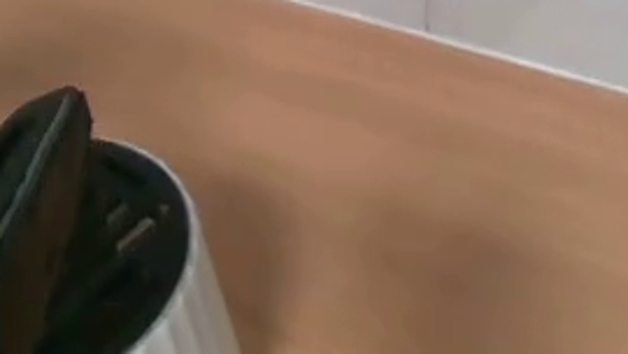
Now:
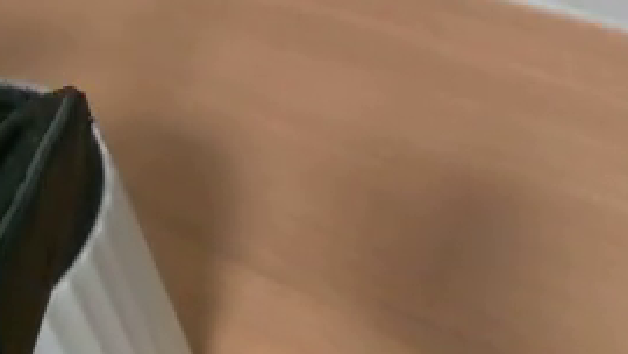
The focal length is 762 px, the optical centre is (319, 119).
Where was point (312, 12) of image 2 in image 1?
[329, 76]
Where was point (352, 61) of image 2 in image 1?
[368, 125]
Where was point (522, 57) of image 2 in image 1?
[534, 121]
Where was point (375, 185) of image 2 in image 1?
[392, 250]
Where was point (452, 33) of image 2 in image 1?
[465, 98]
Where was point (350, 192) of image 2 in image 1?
[367, 256]
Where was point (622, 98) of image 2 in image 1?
out of view
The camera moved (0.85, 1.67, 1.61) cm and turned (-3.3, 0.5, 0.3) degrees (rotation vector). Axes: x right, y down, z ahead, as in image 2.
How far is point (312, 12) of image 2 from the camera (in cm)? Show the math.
In image 1: (329, 76)
Lens distortion: small
Without the rotation = (329, 76) rotated by (3.3, -0.5, -0.3) degrees = (322, 32)
Disparity in y = 32 − 12 = 20 px
Pixels from centre = 32 − 119 = -87 px
Depth = (focal length × move down − pixels from centre × move ahead) ÷ disparity = (762 × 1.67 − (-87) × 1.61) ÷ 20 = (1272.54 − (-140.07)) ÷ 20 = 1412.61 ÷ 20 = 70.6 cm
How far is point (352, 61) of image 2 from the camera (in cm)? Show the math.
In image 1: (368, 125)
Lens distortion: small
Without the rotation = (368, 125) rotated by (3.3, -0.5, -0.3) degrees = (361, 81)
Disparity in y = 81 − 61 = 20 px
Pixels from centre = 81 − 119 = -38 px
Depth = (focal length × move down − pixels from centre × move ahead) ÷ disparity = (762 × 1.67 − (-38) × 1.61) ÷ 20 = (1272.54 − (-61.18)) ÷ 20 = 1333.72 ÷ 20 = 66.7 cm
